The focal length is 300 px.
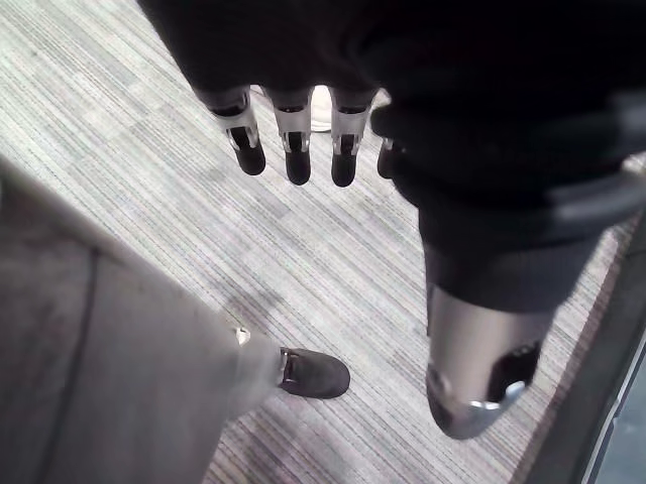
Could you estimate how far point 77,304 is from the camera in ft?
0.449

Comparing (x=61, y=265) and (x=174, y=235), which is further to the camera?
(x=174, y=235)

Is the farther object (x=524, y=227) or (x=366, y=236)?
(x=366, y=236)

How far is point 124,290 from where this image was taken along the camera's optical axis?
159 millimetres

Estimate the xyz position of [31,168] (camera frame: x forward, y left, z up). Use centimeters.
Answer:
(54.2, 53.5, 14.6)

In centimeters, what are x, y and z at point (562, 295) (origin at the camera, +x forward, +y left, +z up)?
(7.5, -5.6, -1.1)

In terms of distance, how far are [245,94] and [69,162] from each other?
0.634 m

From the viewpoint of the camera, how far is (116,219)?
532 mm

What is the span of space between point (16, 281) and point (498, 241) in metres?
0.168

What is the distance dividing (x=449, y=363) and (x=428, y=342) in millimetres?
458

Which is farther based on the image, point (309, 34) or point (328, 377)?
point (328, 377)

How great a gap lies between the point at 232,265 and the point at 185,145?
10.44 inches

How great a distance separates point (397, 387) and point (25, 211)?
1.594ft

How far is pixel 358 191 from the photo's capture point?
61.6 centimetres

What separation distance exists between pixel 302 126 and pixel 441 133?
104 mm

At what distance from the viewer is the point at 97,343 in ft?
0.465

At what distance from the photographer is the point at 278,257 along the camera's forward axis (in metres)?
0.544

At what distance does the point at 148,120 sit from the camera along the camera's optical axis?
23.78 inches

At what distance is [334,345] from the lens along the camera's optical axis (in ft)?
1.647

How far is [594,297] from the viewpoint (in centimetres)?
57.2

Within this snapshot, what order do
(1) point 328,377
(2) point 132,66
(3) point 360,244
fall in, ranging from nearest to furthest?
(1) point 328,377, (3) point 360,244, (2) point 132,66

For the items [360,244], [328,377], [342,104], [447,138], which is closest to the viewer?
[447,138]

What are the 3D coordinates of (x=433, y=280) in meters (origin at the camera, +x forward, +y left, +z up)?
(0.086, -0.028, -0.008)
